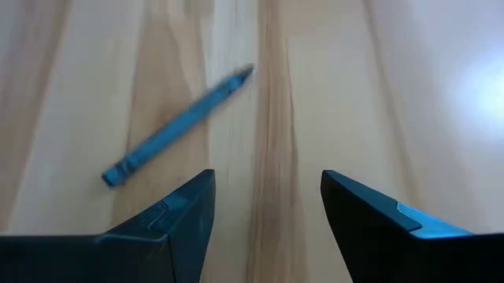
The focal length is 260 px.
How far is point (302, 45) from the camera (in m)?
0.13
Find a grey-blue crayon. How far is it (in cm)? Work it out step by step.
Location: (176, 128)
Edges: (106, 183), (253, 67)
Size in the image = √((253 − 106)² + (183 − 67)²) = 187 px
Actual size ≈ 8.5 cm
Distance = focal length × actual size / size in the image = 260 × 8.5 / 187 = 11.8 cm
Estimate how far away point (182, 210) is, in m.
0.07
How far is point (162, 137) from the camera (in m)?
0.11
